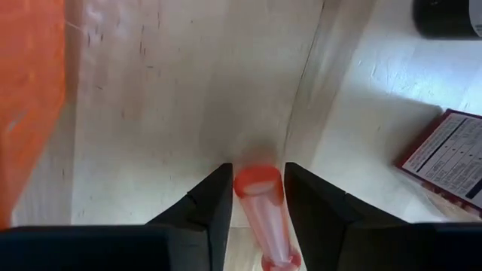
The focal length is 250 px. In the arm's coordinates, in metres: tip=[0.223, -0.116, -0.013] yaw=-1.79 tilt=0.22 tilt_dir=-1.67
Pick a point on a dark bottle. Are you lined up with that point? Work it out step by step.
Dark bottle: at (448, 17)
Going straight down, the gripper lands at: (263, 175)
Error right in the image ~ 0.065 m
Error up in the image ~ 0.065 m
Image right, in the arm's axes = (cos(yaw), sin(yaw)) = (cos(-1.79), sin(-1.79)) = (-0.217, -0.976)
Image up, in the arm's axes = (-sin(yaw), cos(yaw)) = (0.976, -0.217)
Move = error right * image right + error up * image up = 0.065 * (-0.217, -0.976) + 0.065 * (0.976, -0.217) = (0.049, -0.078) m
Target = tip + move = (0.223, -0.116) + (0.049, -0.078) = (0.272, -0.194) m
Length of the move = sqrt(0.049**2 + (-0.078)**2) = 0.092 m
Lined up (within 0.02 m)? 0.092 >= 0.02, so no
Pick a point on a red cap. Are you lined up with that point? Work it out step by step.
Red cap: at (245, 179)
Going straight down, the gripper lands at: (263, 175)
Error right in the image ~ -0.008 m
Error up in the image ~ 0.001 m
Image right, in the arm's axes = (cos(yaw), sin(yaw)) = (cos(-1.79), sin(-1.79)) = (-0.217, -0.976)
Image up, in the arm's axes = (-sin(yaw), cos(yaw)) = (0.976, -0.217)
Move = error right * image right + error up * image up = -0.008 * (-0.217, -0.976) + 0.001 * (0.976, -0.217) = (0.003, 0.008) m
Target = tip + move = (0.223, -0.116) + (0.003, 0.008) = (0.226, -0.108) m
Length of the move = sqrt(0.003**2 + 0.008**2) = 0.009 m
Lined up (within 0.02 m)? 0.009 < 0.02, so yes
